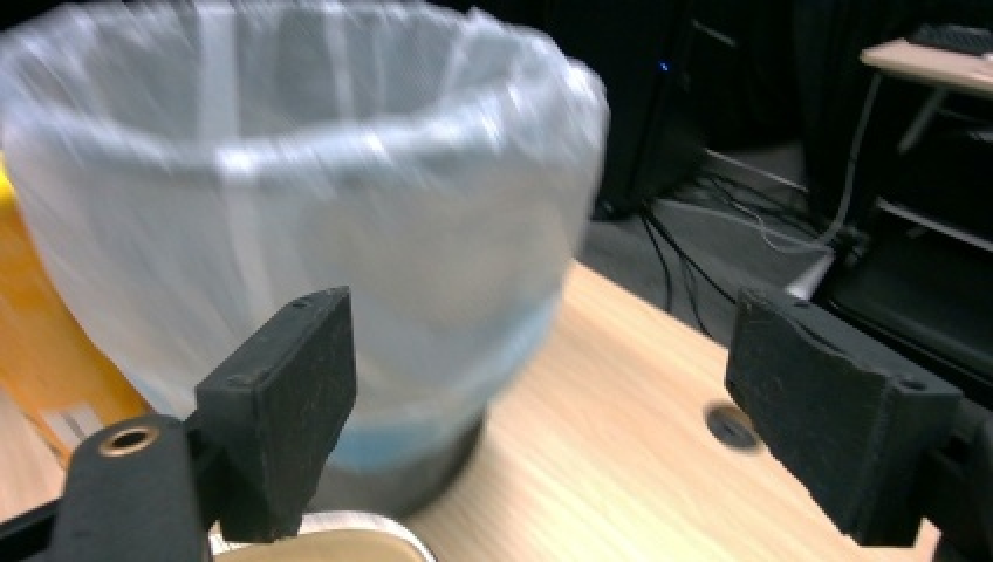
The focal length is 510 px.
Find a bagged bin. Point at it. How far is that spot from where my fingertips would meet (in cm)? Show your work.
Where the fingertips would meet: at (535, 310), depth ≈ 11.2 cm
Bagged bin: at (291, 221), depth ≈ 15.6 cm
Ahead = object depth − fingertip depth = 15.6 − 11.2 = 4.4 cm
Right of the fingertips ≈ -7.1 cm
Down from the fingertips ≈ -2.5 cm
Total distance = √(ahead² + right² + down²) = √(4.4² + (-7.1)² + (-2.5)²) = 8.7 cm
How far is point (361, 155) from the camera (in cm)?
15.1
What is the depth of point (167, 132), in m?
0.286
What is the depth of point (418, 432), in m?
0.233
